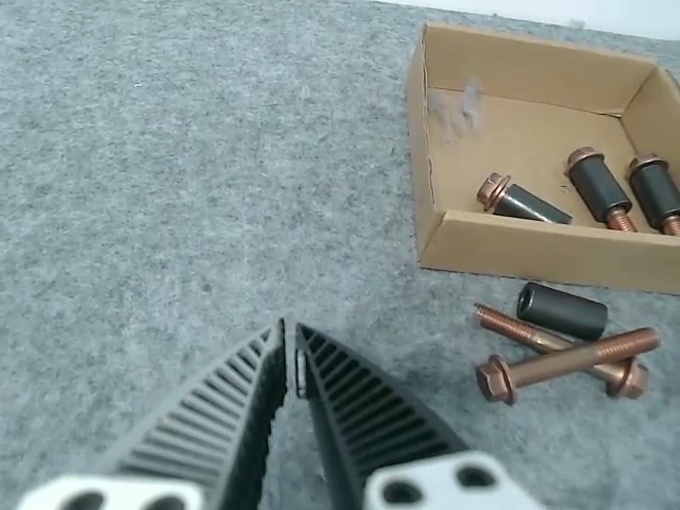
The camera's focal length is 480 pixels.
[request] Estimate depth: point 162,475. I need it in centimetres.
[reply] 7.9
[request] Quick one: depth of point 429,493? I need it in centimetres.
[reply] 7.3
[request] In this image, which is closer: point 491,74 or point 489,245?
[reply] point 489,245
[request] Range to point 493,308? I need it in centimetres.
[reply] 21.4
[request] distance from point 162,475 to point 672,491? I need it in centimetres.
[reply] 19.3
[request] how about point 114,230, is it farther than 10cm from the camera
Reply YES or NO.
[reply] YES
[request] Range to point 672,491? I need it in centimetres.
[reply] 18.0
